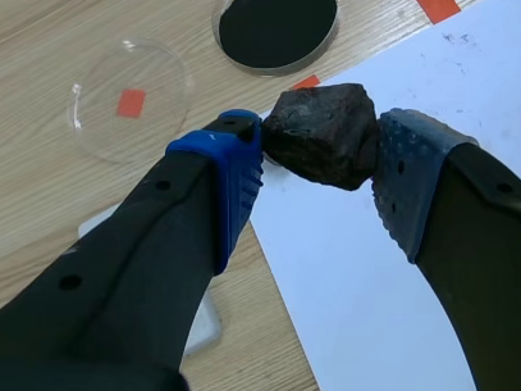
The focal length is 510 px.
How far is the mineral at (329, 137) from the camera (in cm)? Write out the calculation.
True size ≈ 3.3 cm
Edge pixels: (263, 137), (378, 137)
Apparent size = 378 - 263 = 115 px
Distance = focal length * true size / apparent size = 510 * 3.3 / 115 = 14.6 cm
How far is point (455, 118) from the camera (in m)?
0.302
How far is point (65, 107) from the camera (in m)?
0.374
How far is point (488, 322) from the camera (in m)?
0.101
